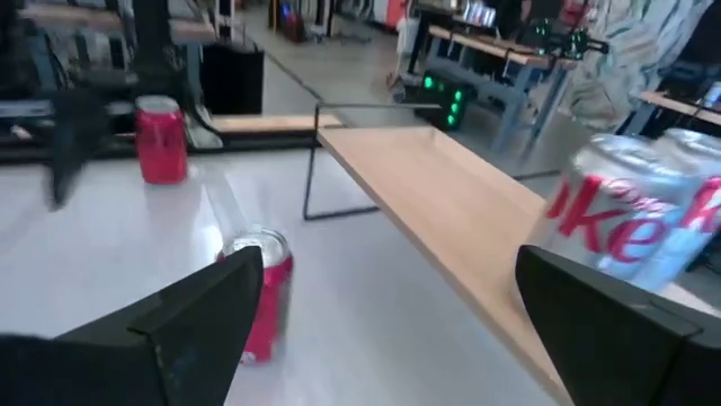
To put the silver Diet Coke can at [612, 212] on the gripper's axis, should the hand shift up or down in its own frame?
Shift down.
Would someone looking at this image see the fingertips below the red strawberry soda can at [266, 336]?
No.
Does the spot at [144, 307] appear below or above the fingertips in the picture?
The spot at [144, 307] appears below the fingertips in the picture.
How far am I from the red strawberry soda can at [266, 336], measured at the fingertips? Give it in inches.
9.9 in in a straight line.
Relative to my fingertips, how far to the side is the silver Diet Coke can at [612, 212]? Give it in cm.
Estimate: 13.5 cm right.
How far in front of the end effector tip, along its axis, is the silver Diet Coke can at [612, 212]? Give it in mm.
98 mm along the approach axis.
